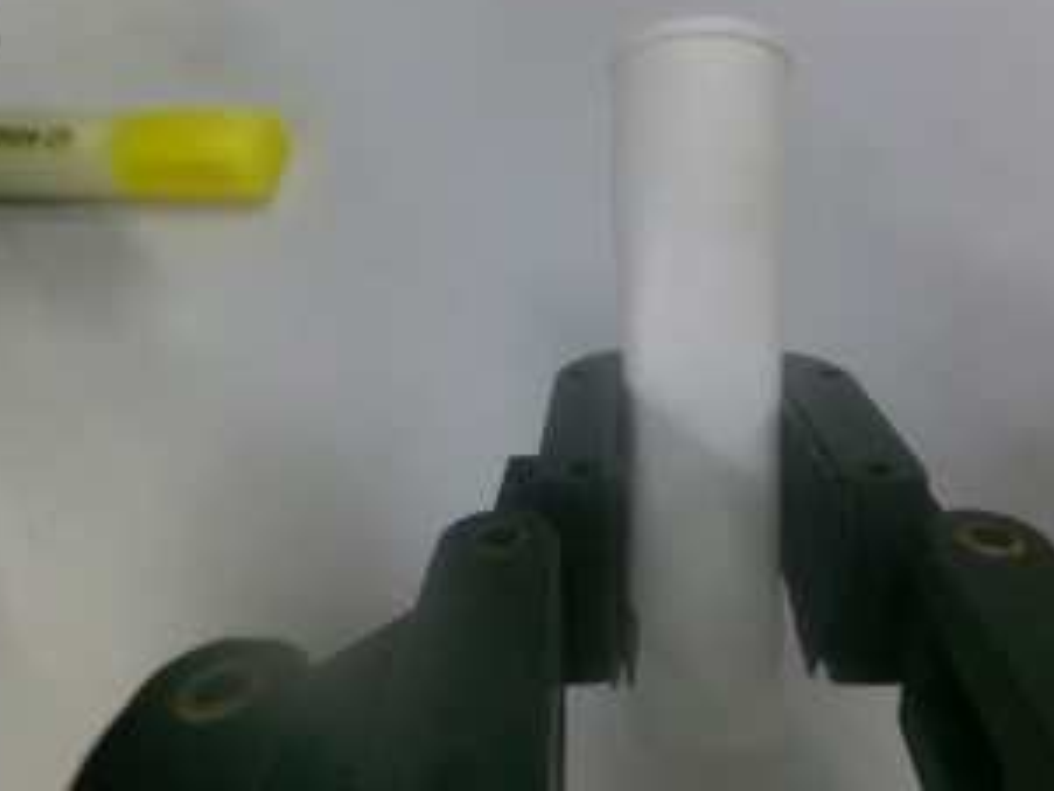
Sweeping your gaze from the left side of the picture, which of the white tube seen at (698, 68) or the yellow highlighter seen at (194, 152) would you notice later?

The white tube.

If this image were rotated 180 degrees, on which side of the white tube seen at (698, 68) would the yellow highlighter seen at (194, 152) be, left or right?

Right.

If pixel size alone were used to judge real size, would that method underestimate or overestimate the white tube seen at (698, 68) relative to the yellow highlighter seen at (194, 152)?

Overestimate.

